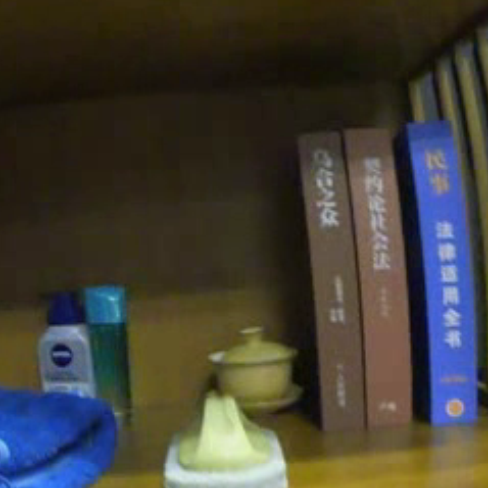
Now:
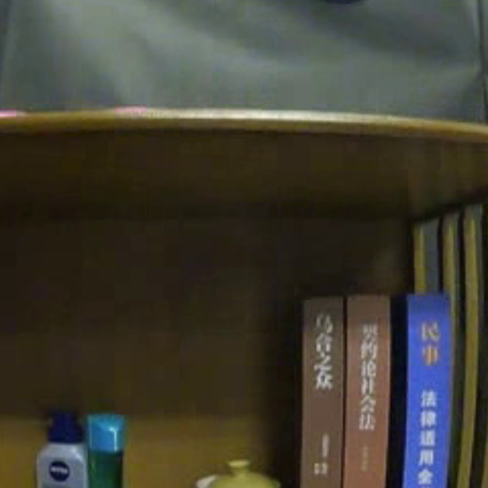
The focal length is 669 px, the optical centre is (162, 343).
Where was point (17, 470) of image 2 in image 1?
[18, 361]
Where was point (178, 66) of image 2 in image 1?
out of view
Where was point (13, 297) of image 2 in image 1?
[3, 186]
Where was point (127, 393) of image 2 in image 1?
[128, 272]
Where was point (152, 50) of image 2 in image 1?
out of view
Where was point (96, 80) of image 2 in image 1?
out of view
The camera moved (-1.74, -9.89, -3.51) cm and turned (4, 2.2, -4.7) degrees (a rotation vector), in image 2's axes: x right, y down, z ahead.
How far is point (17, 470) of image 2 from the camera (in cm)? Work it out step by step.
In image 1: (18, 361)
Lens distortion: too large to triangulate
Depth ≈ 71.7 cm
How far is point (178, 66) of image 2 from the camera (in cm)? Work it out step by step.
In image 1: out of view, so can't triangulate
Depth ≈ 112.8 cm
